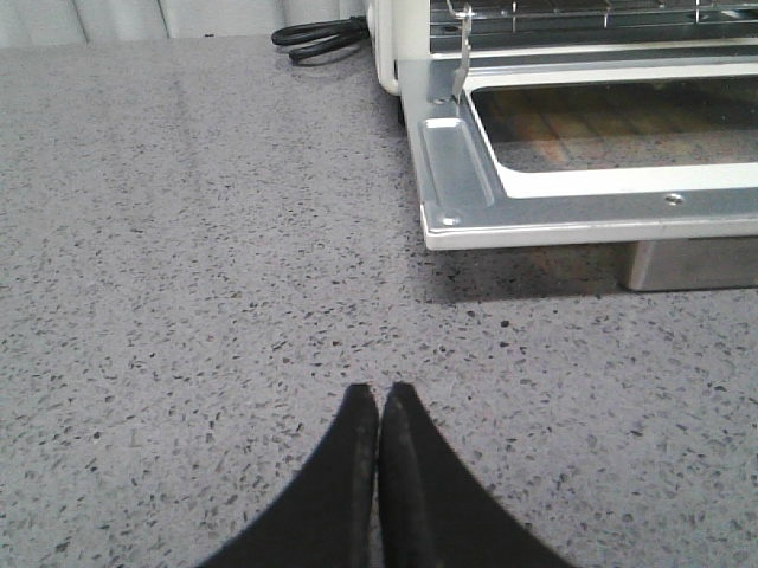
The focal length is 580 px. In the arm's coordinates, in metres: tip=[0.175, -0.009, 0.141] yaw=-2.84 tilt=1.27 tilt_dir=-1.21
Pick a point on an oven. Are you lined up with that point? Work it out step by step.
Oven: pixel (580, 121)
Spot straight below the gripper: (402, 540)
Offset right in the picture ≈ 0.107 m
Offset up in the picture ≈ 0.238 m
Picture right, in the arm's axes = (cos(yaw), sin(yaw)) = (cos(-2.84), sin(-2.84)) = (-0.955, -0.297)
Picture up, in the arm's axes = (-sin(yaw), cos(yaw)) = (0.297, -0.955)
Move = offset right × picture right + offset up × picture up = 0.107 × (-0.955, -0.297) + 0.238 × (0.297, -0.955) = (-0.031, -0.259) m
Goal = tip + move = (0.175, -0.009) + (-0.031, -0.259) = (0.144, -0.268) m
Length of the move = √((-0.031)² + (-0.259)²) = 0.261 m
Lined up (within 0.02 m)? 0.261 ≥ 0.02, so no
